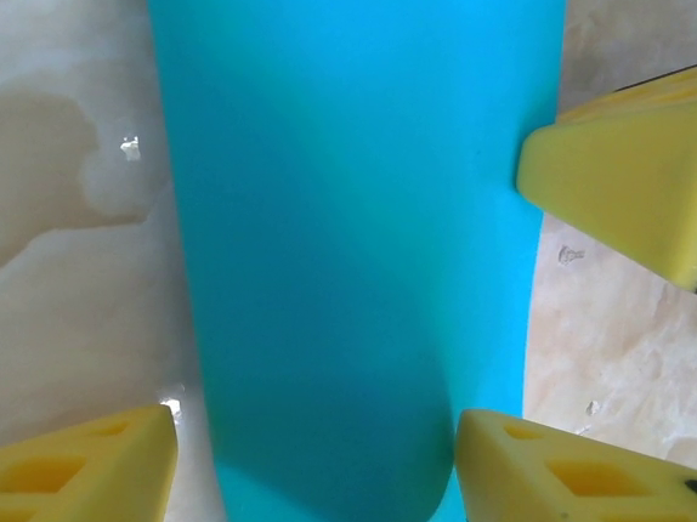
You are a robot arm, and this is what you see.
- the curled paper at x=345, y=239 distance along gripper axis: 2.1 cm
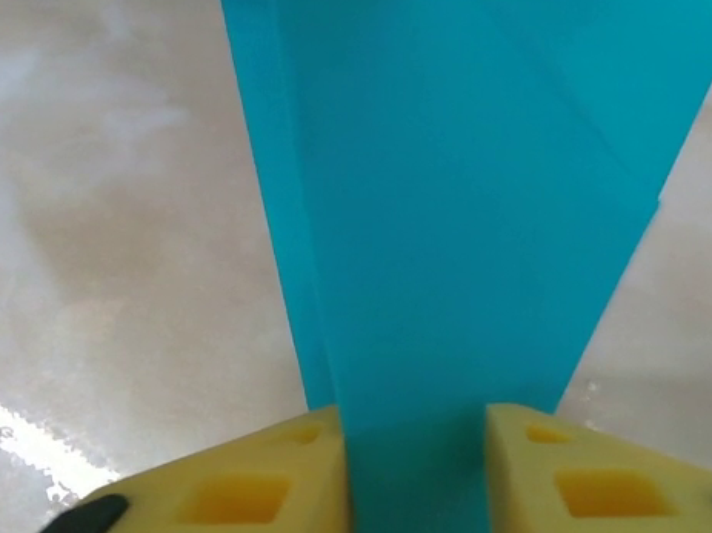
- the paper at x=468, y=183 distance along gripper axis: 2.8 cm
